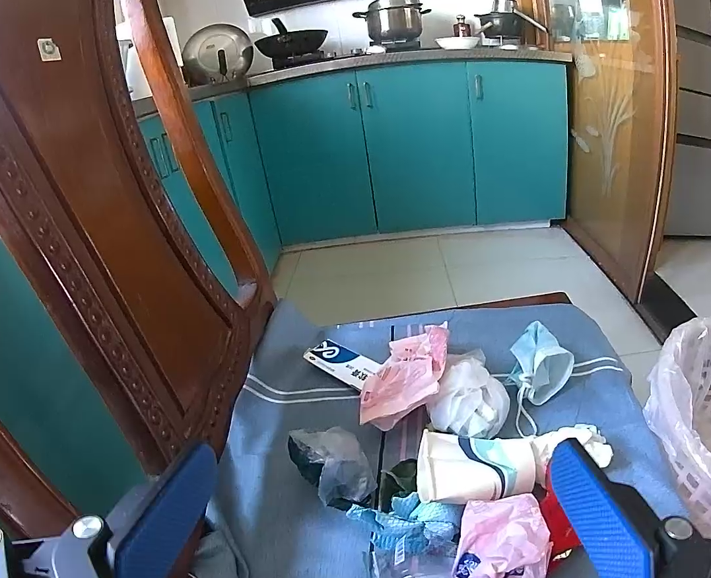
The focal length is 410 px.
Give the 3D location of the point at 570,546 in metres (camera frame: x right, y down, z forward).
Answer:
(0.150, 0.179, 0.213)

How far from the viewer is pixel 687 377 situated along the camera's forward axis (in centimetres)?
32.7

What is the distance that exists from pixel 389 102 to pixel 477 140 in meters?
0.378

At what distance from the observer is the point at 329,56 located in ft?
4.948

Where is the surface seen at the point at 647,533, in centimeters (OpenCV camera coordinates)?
(5.8, 4.7, 5.4)

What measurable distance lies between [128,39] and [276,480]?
967 millimetres

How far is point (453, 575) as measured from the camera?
0.196m

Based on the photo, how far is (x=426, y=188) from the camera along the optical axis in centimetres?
160.8

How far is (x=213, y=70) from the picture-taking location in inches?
57.97

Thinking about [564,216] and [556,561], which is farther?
[564,216]

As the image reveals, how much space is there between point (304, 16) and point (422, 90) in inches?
31.52

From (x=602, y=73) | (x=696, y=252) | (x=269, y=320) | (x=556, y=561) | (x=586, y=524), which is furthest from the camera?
(x=696, y=252)

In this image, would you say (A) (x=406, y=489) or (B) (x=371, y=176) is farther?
(B) (x=371, y=176)

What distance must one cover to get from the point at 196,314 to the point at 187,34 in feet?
6.805

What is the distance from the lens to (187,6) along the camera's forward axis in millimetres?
1622

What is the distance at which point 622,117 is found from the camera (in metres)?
1.036

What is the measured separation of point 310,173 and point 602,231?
116.4 centimetres

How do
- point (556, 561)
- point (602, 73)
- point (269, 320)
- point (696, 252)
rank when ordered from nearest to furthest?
point (556, 561)
point (269, 320)
point (602, 73)
point (696, 252)

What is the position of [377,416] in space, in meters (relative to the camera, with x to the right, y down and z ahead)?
(0.018, 0.111, 0.341)

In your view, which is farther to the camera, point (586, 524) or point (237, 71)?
point (237, 71)

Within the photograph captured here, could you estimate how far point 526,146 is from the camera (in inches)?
58.31

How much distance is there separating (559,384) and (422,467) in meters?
0.186

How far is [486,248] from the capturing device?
156.4 cm
